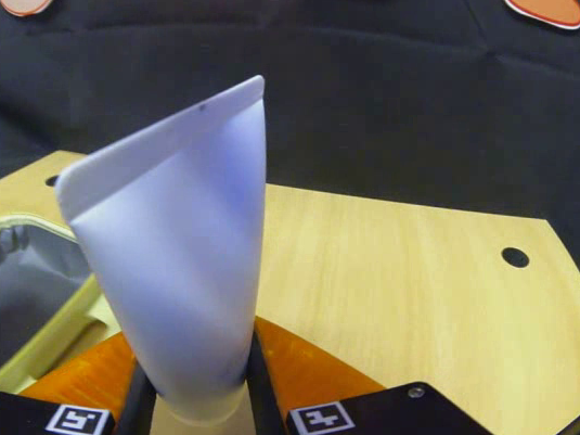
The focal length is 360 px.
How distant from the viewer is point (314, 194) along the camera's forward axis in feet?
1.949

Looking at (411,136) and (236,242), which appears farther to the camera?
(411,136)

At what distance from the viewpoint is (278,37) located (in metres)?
0.411

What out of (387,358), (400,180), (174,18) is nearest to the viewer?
(387,358)

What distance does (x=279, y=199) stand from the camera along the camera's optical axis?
1.885ft

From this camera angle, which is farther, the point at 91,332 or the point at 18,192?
the point at 18,192

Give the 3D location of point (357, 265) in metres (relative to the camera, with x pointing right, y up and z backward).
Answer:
(0.091, -0.072, -0.453)

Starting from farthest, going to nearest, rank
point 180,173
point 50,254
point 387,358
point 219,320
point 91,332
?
point 50,254 > point 387,358 > point 91,332 > point 219,320 > point 180,173

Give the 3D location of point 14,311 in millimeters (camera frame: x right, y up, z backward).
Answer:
(-299, -140, -295)

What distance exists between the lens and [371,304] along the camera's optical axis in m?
0.396

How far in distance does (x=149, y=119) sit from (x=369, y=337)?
1.687 feet

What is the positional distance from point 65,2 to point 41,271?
0.502m

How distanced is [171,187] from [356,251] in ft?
1.434

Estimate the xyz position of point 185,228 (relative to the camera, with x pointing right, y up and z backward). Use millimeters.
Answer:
(-20, -3, -66)

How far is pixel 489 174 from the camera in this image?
0.508 meters

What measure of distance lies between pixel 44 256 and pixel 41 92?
42.6cm

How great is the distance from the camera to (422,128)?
47.8cm

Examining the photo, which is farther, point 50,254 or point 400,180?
point 400,180

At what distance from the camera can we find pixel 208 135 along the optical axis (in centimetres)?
6.4

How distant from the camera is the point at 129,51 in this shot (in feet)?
1.481

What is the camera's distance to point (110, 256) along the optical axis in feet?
0.187

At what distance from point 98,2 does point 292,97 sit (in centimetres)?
36.0

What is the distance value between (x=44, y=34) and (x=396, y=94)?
2.023ft
